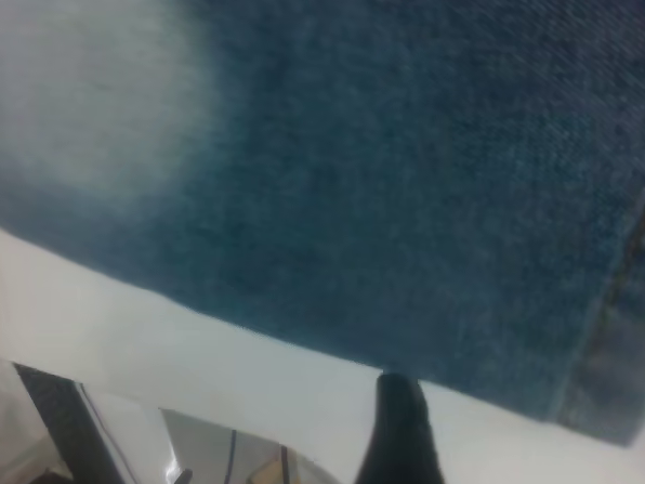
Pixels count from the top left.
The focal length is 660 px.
1. Between the spot at (167, 436) and the spot at (134, 473), what's the distance? In centimeters, please. Leave out the unit.
15.7
2. The spot at (399, 401) and the spot at (23, 455): which of them is farther from the lens?
spot at (23, 455)
3. From the camera, how far is the spot at (101, 410)? In centimeters, please. Leave out the unit.
105.7
4. What's the camera's distance to the spot at (134, 473)? In centimeters, please. Leave out the unit.
109.3
5. What's nearer the camera in this picture, the spot at (15, 378) or the spot at (167, 436)?
spot at (167, 436)
6. depth from camera for the spot at (100, 413)
In centimeters, please. Leave out the unit.
106.1
